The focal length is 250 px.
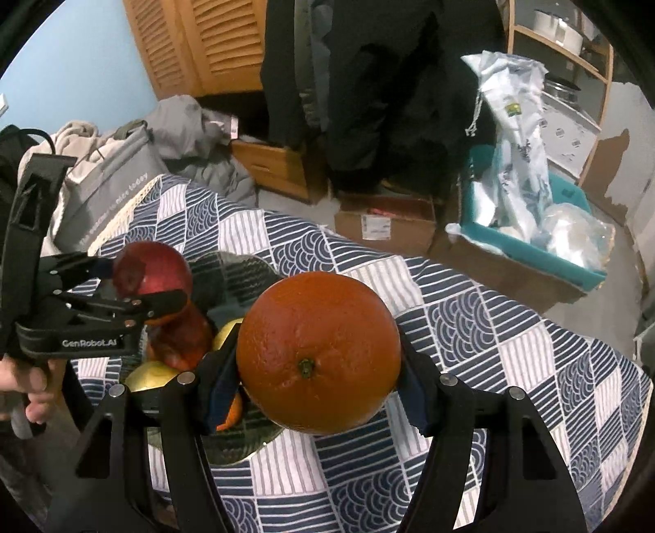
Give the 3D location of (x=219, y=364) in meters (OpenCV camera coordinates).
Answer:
(-0.035, 0.036, 0.081)

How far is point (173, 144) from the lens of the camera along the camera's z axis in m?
0.617

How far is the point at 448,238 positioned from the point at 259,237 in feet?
1.053

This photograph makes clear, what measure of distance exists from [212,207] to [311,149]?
1.475 ft

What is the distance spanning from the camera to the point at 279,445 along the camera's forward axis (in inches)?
7.61

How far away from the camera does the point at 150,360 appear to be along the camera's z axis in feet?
0.725

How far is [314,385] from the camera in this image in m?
0.071

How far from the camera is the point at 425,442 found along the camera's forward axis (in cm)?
18.3

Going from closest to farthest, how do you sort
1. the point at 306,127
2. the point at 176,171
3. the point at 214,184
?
1. the point at 306,127
2. the point at 176,171
3. the point at 214,184

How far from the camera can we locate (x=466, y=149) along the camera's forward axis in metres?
0.412

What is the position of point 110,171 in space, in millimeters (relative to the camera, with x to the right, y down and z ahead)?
(-449, -204, 386)

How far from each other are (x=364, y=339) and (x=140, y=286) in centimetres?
16.8

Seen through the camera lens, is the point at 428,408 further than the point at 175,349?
No

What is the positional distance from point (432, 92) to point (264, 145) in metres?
0.574

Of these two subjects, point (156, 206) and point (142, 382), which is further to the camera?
point (156, 206)

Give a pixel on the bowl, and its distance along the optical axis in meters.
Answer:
(242, 270), 0.319 meters

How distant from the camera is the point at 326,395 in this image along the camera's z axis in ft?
0.234

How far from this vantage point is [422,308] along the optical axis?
247mm
